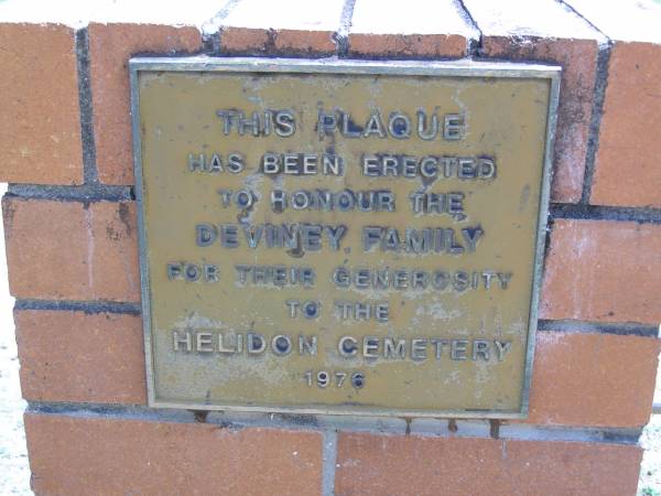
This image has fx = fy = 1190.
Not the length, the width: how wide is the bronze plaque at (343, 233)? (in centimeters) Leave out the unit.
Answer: 29.0
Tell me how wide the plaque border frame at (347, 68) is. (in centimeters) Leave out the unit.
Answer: 28.7
